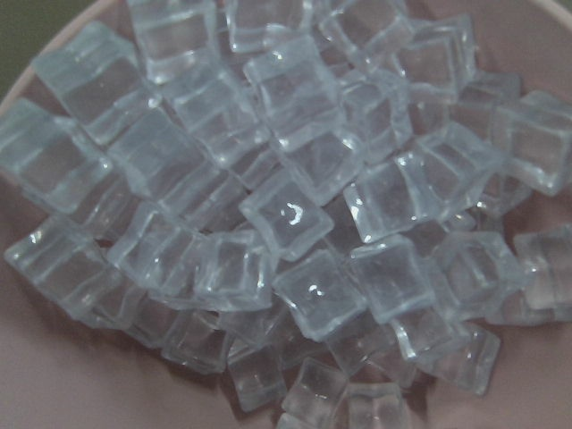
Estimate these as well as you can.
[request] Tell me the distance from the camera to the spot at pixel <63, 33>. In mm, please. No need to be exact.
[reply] The camera is 129 millimeters from the spot at pixel <63, 33>.
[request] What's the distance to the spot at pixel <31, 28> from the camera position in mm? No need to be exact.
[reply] Looks like 222 millimeters.
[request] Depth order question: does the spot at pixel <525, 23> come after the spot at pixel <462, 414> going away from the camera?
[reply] Nope.
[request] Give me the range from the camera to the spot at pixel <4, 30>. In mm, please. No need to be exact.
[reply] That's 223 millimeters.
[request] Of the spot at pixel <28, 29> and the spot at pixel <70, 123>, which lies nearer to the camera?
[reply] It looks like the spot at pixel <70, 123> is nearer.
